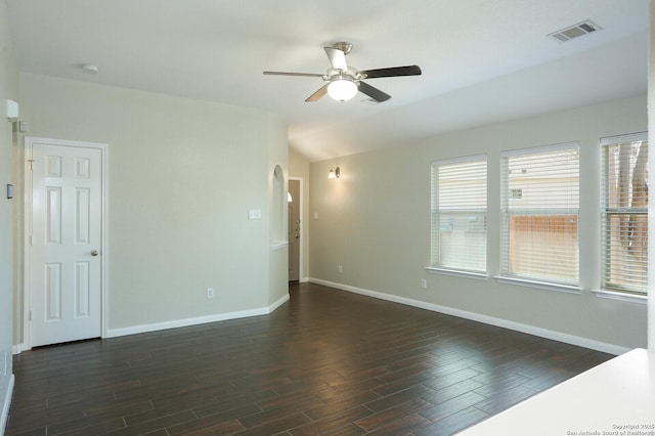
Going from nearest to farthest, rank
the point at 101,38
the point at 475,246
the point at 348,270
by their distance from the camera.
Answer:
the point at 101,38, the point at 475,246, the point at 348,270

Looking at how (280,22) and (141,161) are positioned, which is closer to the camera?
(280,22)

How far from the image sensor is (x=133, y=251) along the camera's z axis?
4637 mm

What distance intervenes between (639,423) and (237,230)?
4888mm

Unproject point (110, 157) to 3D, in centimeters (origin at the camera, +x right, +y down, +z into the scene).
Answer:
(-241, -68, 450)

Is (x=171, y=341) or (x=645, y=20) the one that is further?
(x=171, y=341)

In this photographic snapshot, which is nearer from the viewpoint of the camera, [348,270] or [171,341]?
[171,341]

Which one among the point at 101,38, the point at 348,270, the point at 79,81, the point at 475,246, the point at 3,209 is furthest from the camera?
the point at 348,270

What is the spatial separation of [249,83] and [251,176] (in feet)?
4.65

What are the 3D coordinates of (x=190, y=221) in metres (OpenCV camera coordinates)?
(-1.68, 0.04, 4.99)

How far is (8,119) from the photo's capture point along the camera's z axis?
290 centimetres

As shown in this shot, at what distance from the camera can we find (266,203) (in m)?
5.60

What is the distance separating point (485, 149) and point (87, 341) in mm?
5143

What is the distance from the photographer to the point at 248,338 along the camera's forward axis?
4461 millimetres

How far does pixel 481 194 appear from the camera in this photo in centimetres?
529

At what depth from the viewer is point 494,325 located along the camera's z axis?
4.97 m

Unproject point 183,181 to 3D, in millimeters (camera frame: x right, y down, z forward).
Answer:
(-1755, -443, 4949)

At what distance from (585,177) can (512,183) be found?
84cm

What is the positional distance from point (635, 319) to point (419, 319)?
2.28m

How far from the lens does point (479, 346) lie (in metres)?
4.20

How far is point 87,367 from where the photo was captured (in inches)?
141

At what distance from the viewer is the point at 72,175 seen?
170 inches

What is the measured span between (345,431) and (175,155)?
3704mm
